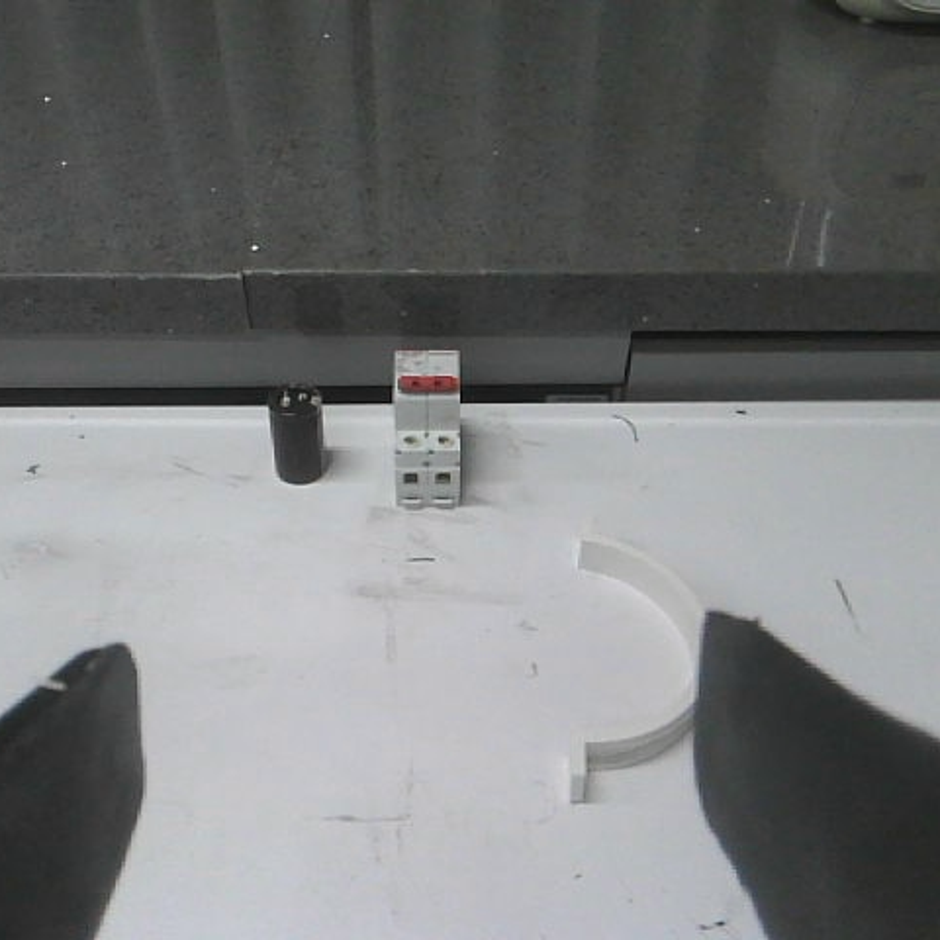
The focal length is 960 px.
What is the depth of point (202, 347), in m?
0.591
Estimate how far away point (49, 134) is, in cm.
69.9
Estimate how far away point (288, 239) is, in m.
0.572
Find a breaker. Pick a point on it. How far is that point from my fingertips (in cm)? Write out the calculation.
Where the fingertips would meet: at (431, 712), depth: about 11.7 cm
Breaker: at (427, 373), depth: about 50.9 cm
Forward = object depth - fingertip depth = 50.9 - 11.7 = 39.2 cm
Right of the fingertips: about 0.8 cm
Down from the fingertips: about -7.1 cm
Straight-line distance = sqrt(forward^2 + right^2 + down^2) = sqrt(39.2^2 + 0.8^2 + (-7.1)^2) = 39.8 cm
